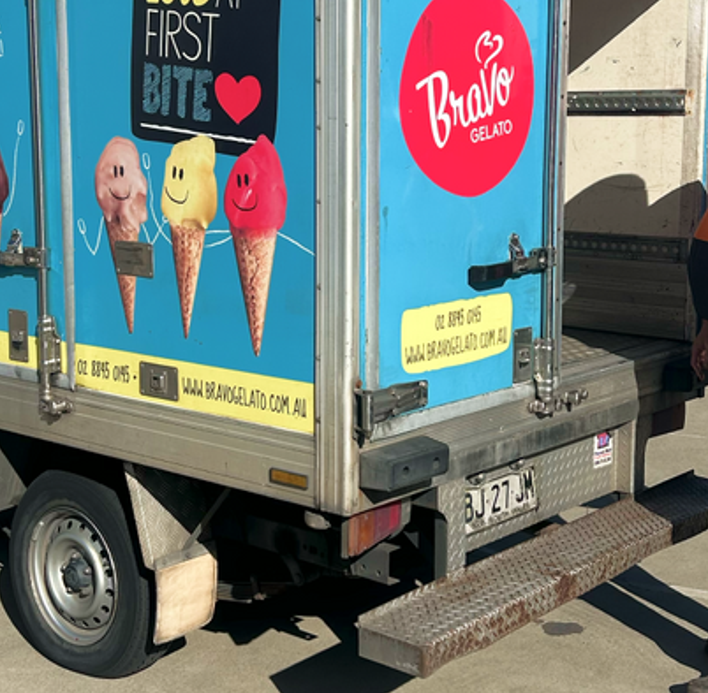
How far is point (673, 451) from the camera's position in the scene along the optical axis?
7245 mm

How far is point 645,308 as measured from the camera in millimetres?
5062

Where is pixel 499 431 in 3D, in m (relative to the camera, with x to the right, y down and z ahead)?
(0.45, 0.27, 3.67)

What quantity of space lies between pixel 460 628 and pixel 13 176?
7.04 feet

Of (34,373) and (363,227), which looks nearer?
(363,227)

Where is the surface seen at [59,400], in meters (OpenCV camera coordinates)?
(-1.00, 0.18, 4.00)

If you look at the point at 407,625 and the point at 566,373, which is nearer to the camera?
the point at 407,625

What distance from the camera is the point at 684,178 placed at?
4.87m

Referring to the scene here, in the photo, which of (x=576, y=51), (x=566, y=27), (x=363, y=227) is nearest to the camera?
(x=363, y=227)

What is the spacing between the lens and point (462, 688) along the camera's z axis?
418cm

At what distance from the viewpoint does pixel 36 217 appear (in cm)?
398

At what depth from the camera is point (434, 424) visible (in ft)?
11.8

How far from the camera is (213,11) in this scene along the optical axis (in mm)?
3359

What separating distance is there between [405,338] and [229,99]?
2.82ft

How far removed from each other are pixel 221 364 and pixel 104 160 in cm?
78

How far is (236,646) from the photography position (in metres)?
4.53

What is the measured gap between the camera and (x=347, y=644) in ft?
14.9

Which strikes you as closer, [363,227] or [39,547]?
[363,227]

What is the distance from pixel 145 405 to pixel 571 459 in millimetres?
1486

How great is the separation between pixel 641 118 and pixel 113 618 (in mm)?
2938

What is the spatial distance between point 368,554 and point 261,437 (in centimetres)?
53

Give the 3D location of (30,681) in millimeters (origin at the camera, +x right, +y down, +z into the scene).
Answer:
(-1139, 1180, 4245)

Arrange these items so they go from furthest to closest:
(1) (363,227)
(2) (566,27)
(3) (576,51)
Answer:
1. (3) (576,51)
2. (2) (566,27)
3. (1) (363,227)
